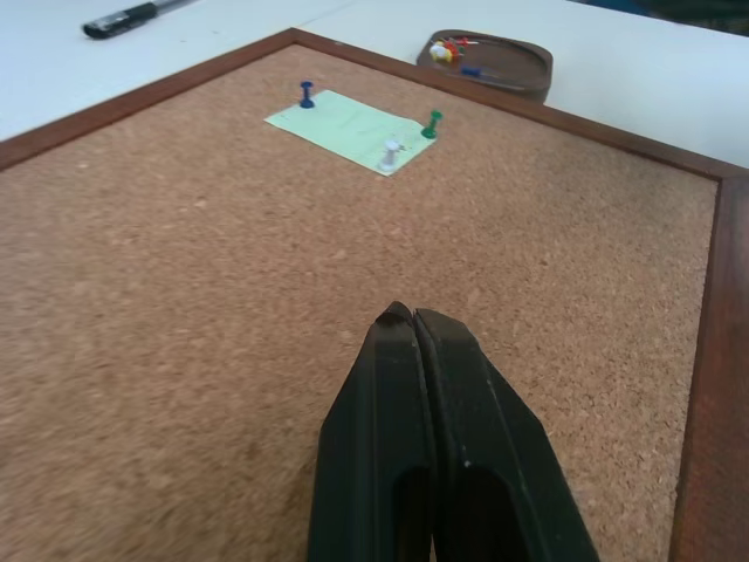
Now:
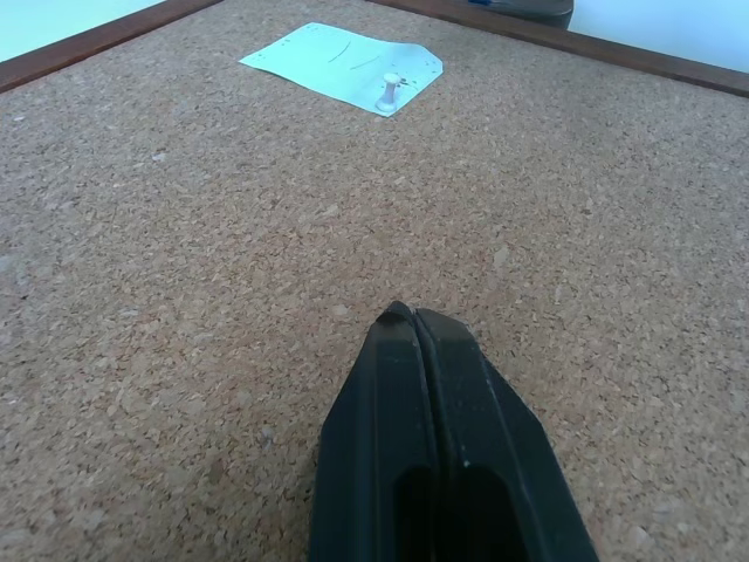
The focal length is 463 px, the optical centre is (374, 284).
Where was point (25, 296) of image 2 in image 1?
[100, 315]
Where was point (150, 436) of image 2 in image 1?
[202, 424]
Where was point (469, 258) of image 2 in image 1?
[448, 297]
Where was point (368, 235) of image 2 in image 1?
[369, 276]
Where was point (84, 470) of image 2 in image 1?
[154, 446]
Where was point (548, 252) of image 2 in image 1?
[510, 295]
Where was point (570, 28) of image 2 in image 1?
[545, 103]
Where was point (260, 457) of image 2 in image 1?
[285, 442]
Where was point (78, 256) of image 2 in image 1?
[140, 284]
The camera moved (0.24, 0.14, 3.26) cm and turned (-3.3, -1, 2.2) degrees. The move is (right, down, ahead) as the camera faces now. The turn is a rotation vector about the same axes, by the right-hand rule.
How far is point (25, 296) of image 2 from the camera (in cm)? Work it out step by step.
Match in image 1: (100, 315)
Lens distortion: small
Without the rotation = (100, 315) rotated by (3.3, 1, -2.2) degrees = (112, 298)
Shift in x = 112 - 25 = 87 px
Pixels from centre = 112 - 374 = -262 px
Depth = (focal length × move right - pixels from centre × move ahead) / shift = (463 × 0.24 - (-262) × 3.26) / 87 = (111.12 - (-854.12)) / 87 = 965.24 / 87 = 11.1 cm
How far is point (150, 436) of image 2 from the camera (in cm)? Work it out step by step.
Match in image 1: (202, 424)
Lens distortion: small
Without the rotation = (202, 424) rotated by (3.3, 1, -2.2) degrees = (219, 401)
Shift in x = 219 - 150 = 69 px
Pixels from centre = 219 - 374 = -155 px
Depth = (focal length × move right - pixels from centre × move ahead) / shift = (463 × 0.24 - (-155) × 3.26) / 69 = (111.12 - (-505.3)) / 69 = 616.42 / 69 = 8.9 cm
